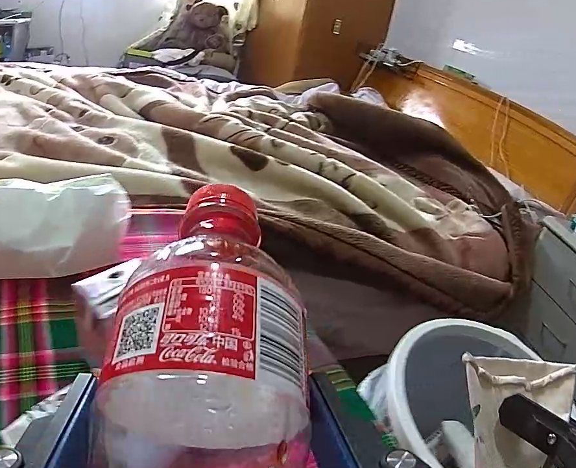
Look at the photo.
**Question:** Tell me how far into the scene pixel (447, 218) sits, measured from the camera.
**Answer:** 0.941 m

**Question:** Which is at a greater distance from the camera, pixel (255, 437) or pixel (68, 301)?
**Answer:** Pixel (68, 301)

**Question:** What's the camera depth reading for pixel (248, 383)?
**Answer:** 0.082 m

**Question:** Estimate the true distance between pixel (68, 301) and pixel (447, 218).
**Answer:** 0.878 m

